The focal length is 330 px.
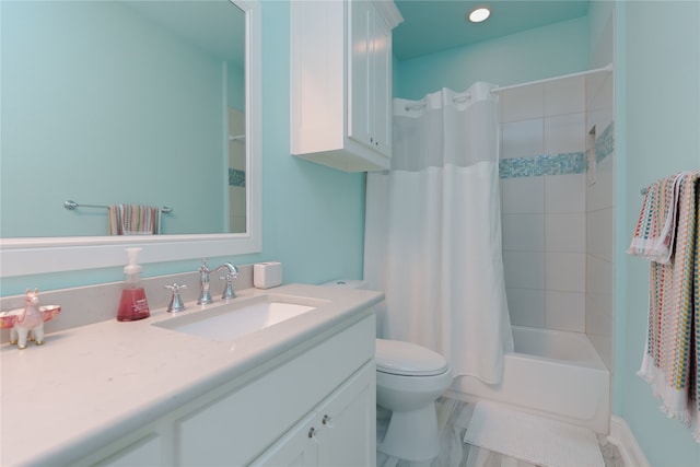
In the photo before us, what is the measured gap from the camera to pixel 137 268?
0.87 metres

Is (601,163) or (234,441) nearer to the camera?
(234,441)

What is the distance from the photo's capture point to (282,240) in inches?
58.0

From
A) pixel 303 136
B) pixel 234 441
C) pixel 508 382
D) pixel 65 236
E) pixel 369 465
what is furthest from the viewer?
pixel 508 382

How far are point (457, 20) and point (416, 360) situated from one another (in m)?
2.22

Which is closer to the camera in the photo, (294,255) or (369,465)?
(369,465)

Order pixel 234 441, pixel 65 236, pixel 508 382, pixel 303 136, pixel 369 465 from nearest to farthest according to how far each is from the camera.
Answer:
1. pixel 234 441
2. pixel 65 236
3. pixel 369 465
4. pixel 303 136
5. pixel 508 382

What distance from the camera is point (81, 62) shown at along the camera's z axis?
2.81ft

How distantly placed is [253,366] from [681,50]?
1.62 meters

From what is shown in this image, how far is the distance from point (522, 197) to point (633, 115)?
3.35 feet

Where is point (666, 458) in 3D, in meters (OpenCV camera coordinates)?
(1.13, 0.80, 1.17)

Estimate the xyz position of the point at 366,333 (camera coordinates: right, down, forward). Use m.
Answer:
(0.06, 0.33, 1.10)

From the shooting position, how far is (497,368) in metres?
1.87

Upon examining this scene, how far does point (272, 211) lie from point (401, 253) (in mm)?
1033

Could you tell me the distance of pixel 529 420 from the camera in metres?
1.78

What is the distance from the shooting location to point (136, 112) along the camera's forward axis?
0.97 m

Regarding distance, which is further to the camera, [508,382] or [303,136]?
[508,382]

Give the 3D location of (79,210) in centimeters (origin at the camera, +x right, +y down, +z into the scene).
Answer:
(-69, -6, 84)

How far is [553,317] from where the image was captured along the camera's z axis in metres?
2.34

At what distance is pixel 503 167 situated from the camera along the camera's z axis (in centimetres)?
252

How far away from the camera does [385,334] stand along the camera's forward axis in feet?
7.27

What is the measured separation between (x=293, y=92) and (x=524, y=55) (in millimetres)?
1900

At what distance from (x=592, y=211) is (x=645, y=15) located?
1.11 meters
